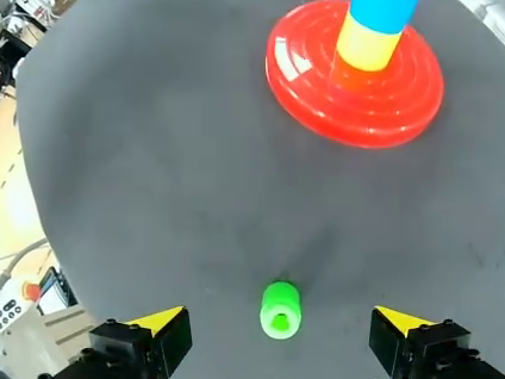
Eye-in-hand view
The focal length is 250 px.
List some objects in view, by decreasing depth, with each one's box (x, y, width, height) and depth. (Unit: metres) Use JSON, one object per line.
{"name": "red inflatable ring toss", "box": [266, 0, 178, 148], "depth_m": 0.172}
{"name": "green cylinder", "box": [260, 281, 41, 59], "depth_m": 0.141}

